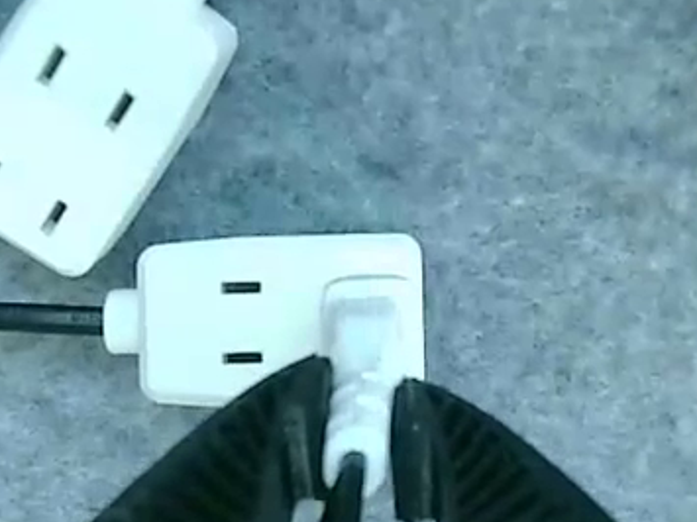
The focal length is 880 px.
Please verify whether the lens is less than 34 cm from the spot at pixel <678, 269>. yep
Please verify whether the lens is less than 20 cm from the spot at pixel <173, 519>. yep
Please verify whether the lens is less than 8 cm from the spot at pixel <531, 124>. nope
